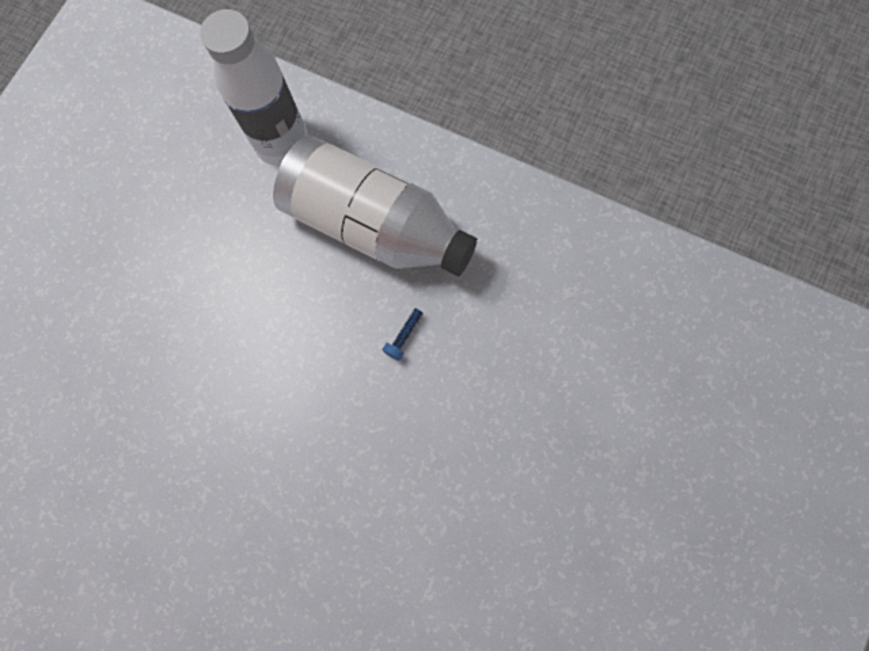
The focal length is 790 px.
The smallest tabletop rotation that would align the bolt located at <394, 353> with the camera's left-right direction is 58 deg.
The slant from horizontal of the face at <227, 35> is 0 deg.
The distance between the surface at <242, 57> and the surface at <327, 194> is 10.2 centimetres.
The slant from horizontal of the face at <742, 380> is 0 deg.
